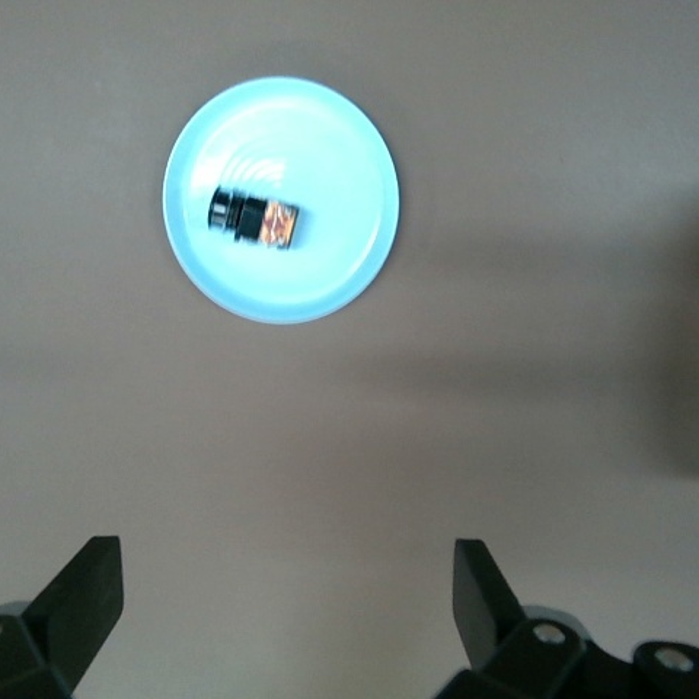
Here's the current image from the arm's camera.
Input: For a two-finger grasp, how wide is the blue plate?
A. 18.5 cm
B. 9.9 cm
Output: A. 18.5 cm
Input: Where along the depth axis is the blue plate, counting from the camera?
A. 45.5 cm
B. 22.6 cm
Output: A. 45.5 cm
